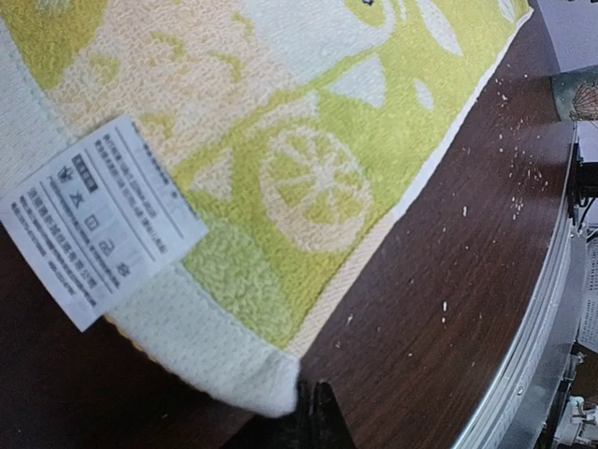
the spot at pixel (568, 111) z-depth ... 0.328 m
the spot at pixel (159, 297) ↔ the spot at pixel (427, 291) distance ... 0.113 m
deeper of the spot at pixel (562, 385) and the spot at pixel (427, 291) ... The spot at pixel (562, 385)
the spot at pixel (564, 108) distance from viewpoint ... 0.329 m
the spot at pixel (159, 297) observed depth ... 0.063 m
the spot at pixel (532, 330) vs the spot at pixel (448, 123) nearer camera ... The spot at pixel (448, 123)
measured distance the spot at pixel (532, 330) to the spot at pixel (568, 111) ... 0.324 m
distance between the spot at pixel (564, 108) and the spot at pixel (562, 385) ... 0.613 m
